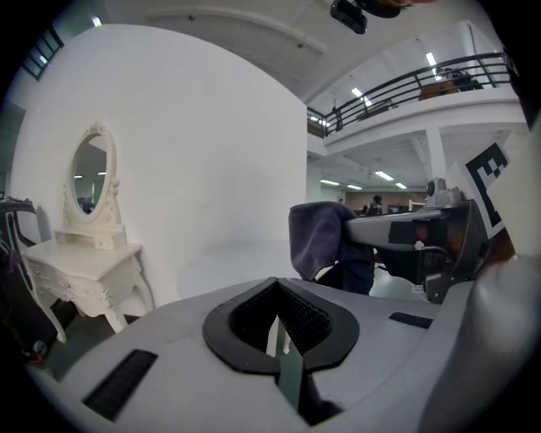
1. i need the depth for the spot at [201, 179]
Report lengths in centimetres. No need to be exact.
74
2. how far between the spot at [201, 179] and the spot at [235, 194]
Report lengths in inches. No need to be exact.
10
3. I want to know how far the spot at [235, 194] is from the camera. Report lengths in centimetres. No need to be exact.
85
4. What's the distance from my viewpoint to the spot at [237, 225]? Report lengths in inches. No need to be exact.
34
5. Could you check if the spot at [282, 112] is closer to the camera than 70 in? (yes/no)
Yes
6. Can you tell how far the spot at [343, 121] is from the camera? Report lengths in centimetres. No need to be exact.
267
